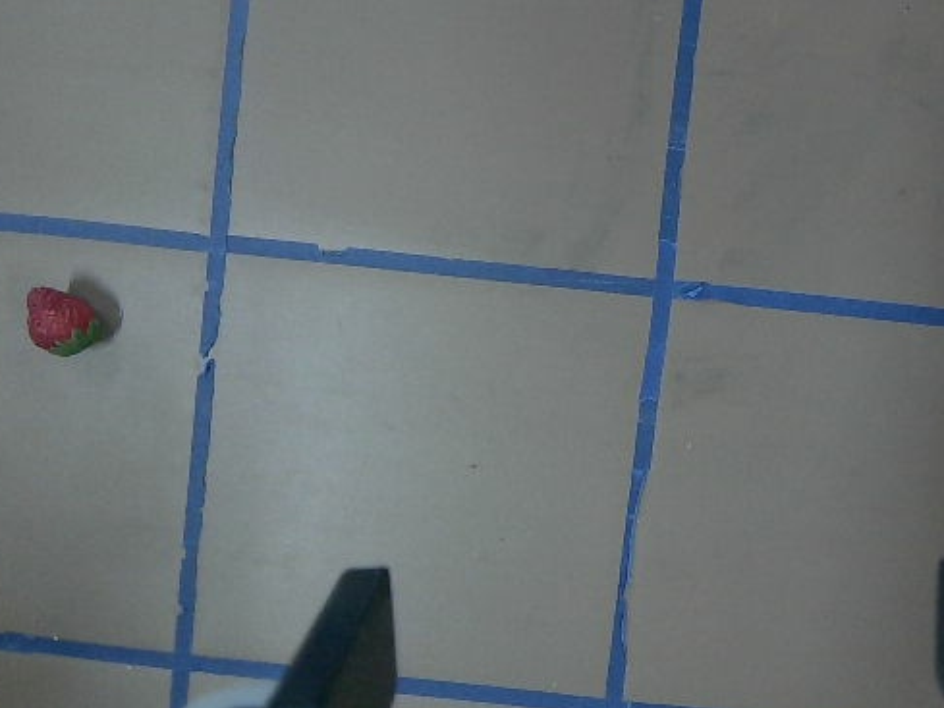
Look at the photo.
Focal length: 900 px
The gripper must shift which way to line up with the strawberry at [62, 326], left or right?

Left

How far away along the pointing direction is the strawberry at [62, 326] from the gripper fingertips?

29.7 cm

